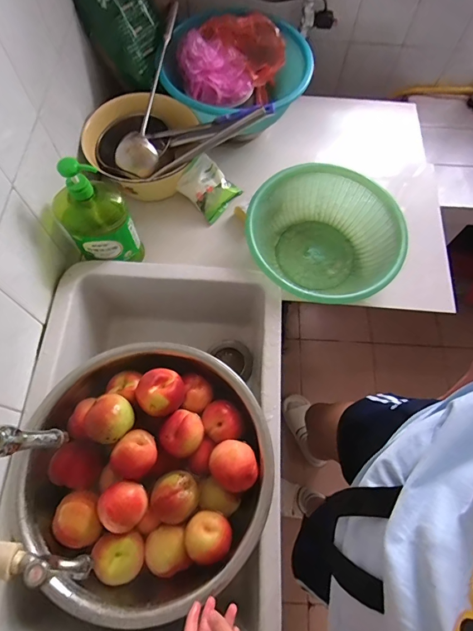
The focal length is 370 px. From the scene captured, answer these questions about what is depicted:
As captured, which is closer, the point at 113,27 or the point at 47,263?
the point at 47,263

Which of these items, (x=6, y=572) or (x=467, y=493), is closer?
(x=467, y=493)

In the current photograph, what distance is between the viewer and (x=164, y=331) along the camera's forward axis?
91.3 centimetres

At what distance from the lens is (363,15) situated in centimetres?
95.0

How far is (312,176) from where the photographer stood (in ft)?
2.49

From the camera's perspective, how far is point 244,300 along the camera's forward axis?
0.74 m

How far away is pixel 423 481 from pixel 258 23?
3.148 ft

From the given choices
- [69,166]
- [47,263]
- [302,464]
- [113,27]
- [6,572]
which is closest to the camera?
[6,572]

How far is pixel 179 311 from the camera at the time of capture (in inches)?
31.03

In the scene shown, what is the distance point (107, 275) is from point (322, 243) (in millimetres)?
446

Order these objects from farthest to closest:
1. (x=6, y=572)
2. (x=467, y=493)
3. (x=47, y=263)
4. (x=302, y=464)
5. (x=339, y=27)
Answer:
(x=302, y=464) > (x=339, y=27) > (x=47, y=263) > (x=6, y=572) > (x=467, y=493)

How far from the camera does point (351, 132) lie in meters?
0.97

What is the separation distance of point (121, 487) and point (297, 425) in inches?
33.15

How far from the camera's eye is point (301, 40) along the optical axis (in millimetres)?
823

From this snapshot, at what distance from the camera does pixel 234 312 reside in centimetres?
77.8

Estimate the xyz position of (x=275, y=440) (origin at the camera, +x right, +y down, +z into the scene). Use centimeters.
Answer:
(6.3, 20.1, 59.1)

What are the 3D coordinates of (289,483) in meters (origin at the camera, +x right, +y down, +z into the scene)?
(0.181, 0.572, 1.250)

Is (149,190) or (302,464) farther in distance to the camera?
(302,464)

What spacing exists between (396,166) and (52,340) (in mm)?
903

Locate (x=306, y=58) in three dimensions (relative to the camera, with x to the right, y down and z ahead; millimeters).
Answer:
(160, -581, 836)

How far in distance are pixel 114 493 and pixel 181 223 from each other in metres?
0.55

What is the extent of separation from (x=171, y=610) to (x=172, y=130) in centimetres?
83.6

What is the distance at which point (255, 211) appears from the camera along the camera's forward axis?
721 mm
